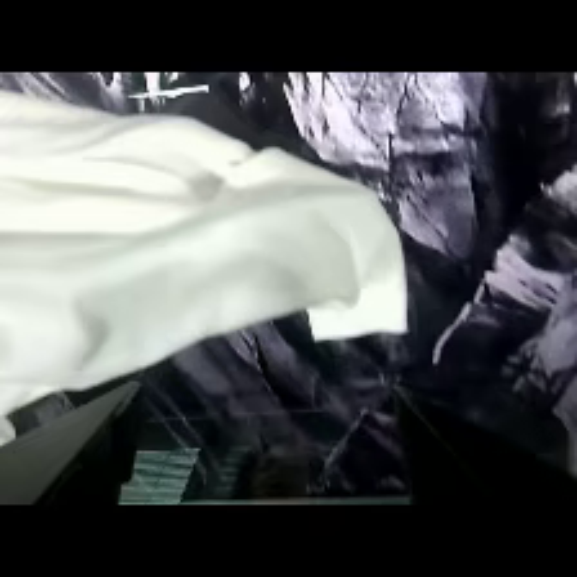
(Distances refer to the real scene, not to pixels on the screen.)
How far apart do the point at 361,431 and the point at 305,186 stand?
124 millimetres

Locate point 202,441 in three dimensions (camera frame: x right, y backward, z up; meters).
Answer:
(-0.026, -0.308, -0.063)

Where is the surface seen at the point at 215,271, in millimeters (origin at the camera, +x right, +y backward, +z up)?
(-16, -254, 21)

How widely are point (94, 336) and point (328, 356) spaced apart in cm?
10.9

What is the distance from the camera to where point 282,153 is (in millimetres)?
229

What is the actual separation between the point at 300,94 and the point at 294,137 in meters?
0.016

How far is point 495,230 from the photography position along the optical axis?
233 millimetres

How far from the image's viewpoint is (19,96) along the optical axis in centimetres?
23.8

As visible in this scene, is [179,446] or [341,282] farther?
[179,446]

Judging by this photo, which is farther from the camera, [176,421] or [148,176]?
[176,421]

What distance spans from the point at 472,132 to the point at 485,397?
118 millimetres

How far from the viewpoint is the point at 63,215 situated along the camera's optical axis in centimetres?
25.4

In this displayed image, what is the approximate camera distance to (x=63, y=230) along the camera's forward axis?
25.8cm

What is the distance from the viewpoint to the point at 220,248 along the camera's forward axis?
24.9cm

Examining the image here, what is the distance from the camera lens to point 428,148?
22.3 cm

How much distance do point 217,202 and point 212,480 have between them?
0.508ft

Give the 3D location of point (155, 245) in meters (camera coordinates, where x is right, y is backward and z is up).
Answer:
(-0.041, -0.252, 0.032)

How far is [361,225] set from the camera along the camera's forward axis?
0.782 ft

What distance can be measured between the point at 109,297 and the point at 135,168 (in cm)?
5.9

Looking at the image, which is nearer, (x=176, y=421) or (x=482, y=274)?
(x=482, y=274)

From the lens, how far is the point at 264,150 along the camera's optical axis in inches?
9.17
